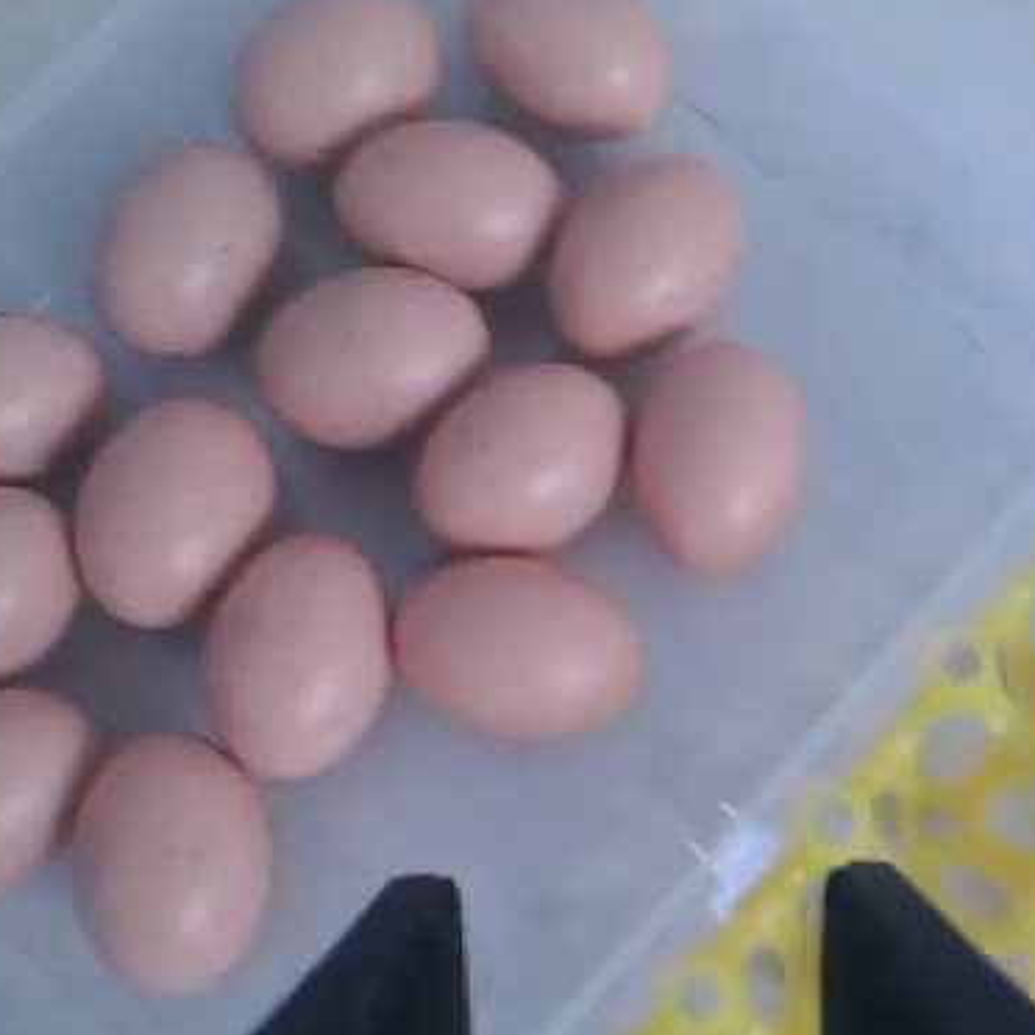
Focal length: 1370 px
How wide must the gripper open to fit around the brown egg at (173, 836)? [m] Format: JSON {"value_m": 0.040}
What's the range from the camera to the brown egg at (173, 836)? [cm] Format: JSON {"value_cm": 30.3}
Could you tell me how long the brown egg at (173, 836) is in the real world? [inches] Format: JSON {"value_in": 2.2}
